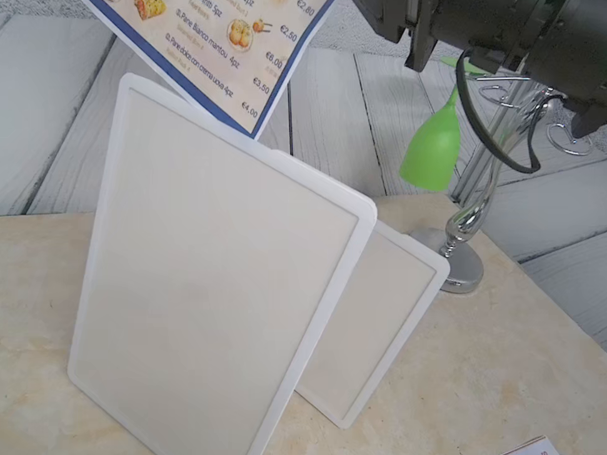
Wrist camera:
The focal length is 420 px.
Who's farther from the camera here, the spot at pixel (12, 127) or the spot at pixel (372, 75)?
the spot at pixel (372, 75)
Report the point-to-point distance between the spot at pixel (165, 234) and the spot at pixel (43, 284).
25.6 cm
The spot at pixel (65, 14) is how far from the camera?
50.9 cm
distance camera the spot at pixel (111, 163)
33.6 cm
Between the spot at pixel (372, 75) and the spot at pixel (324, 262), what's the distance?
54.9 cm
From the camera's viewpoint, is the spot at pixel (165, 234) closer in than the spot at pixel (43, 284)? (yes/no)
yes
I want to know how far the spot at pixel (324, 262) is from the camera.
28.9 cm
